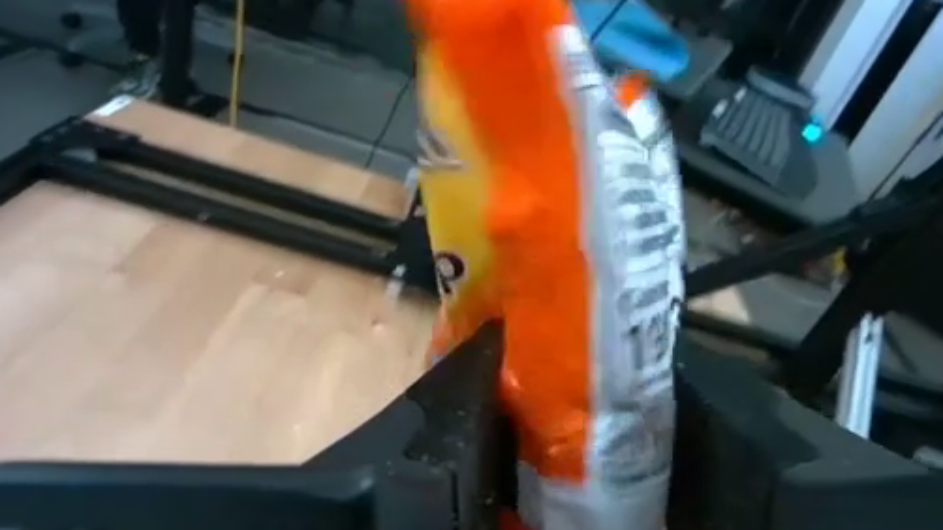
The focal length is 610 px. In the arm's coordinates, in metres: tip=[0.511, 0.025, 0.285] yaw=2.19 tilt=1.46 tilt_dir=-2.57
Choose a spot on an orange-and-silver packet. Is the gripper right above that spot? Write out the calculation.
Orange-and-silver packet: pixel (553, 397)
Where the gripper would land: (569, 339)
Offset right in the image ≈ -0.007 m
Offset up in the image ≈ -0.025 m
Image right, in the arm's axes = (cos(yaw), sin(yaw)) = (cos(2.19), sin(2.19)) = (-0.580, 0.814)
Image up, in the arm's axes = (-sin(yaw), cos(yaw)) = (-0.814, -0.580)
Move = offset right · image right + offset up · image up = -0.007 · (-0.580, 0.814) + (-0.025) · (-0.814, -0.580) = (0.024, 0.009) m
Goal = tip + move = (0.511, 0.025) + (0.024, 0.009) = (0.535, 0.034) m
Length of the move = √(0.024² + 0.009²) = 0.026 m
Lined up (within 0.02 m)? 0.026 ≥ 0.02, so no
